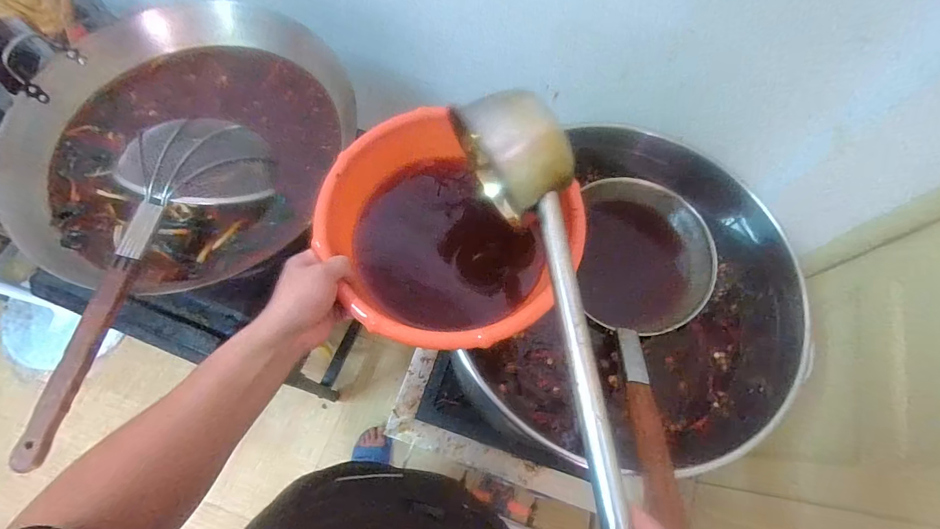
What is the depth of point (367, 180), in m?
0.49
